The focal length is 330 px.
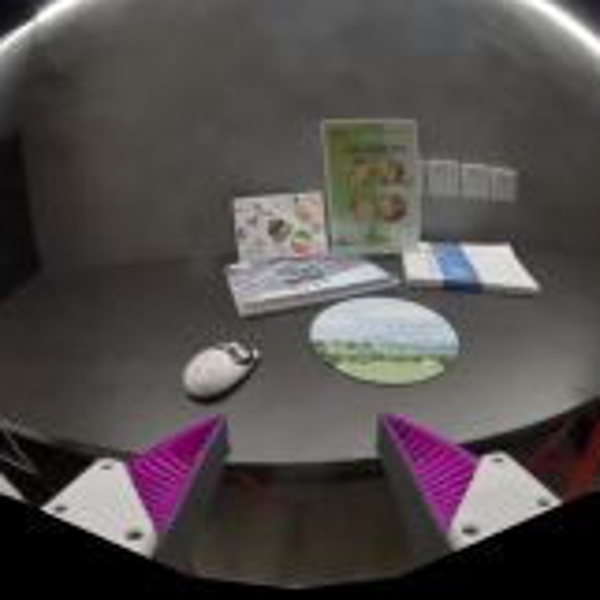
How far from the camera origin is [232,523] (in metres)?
0.976

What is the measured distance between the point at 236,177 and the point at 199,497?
753 millimetres

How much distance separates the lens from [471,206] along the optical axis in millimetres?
774

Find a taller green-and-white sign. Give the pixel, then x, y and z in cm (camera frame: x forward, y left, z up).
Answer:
(370, 180), at (68.0, -15.8, 26.4)

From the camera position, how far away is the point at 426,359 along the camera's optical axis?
0.403 meters

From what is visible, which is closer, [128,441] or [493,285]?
[128,441]

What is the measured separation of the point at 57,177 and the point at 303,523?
55.34 inches

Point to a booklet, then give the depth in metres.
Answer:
(471, 266), 0.640 metres

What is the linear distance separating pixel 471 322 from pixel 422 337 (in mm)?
108

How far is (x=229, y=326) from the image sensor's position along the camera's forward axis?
0.515 metres

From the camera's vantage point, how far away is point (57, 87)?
57.7cm

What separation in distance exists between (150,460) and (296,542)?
112.8 cm

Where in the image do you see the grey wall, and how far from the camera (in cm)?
[139, 139], 68.5 cm

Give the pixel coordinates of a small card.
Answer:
(277, 225)

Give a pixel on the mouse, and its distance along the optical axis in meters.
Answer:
(221, 367), 0.366 meters

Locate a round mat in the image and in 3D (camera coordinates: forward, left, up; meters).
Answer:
(389, 340), at (0.449, -0.127, -0.058)

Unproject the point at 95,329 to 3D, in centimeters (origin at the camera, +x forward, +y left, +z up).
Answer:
(50.9, 37.3, -5.6)

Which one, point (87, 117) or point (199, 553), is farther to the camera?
point (199, 553)

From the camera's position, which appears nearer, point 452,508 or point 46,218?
point 452,508

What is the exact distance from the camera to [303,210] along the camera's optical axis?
2.501 feet

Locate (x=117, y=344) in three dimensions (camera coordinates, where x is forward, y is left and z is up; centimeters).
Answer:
(46.7, 29.5, -7.4)

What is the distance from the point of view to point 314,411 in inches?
13.36

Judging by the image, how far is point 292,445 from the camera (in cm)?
29.8
